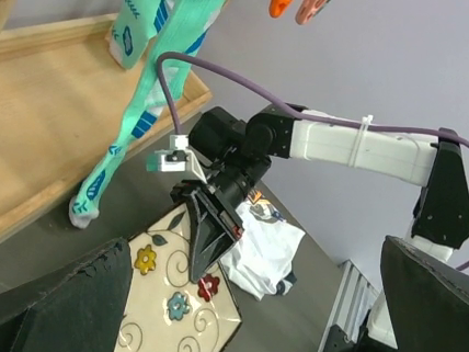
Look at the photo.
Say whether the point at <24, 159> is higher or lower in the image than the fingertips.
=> higher
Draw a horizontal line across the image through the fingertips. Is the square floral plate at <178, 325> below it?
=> yes
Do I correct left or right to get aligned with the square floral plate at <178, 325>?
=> left
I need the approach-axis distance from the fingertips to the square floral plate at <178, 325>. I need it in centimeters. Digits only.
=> 13.9
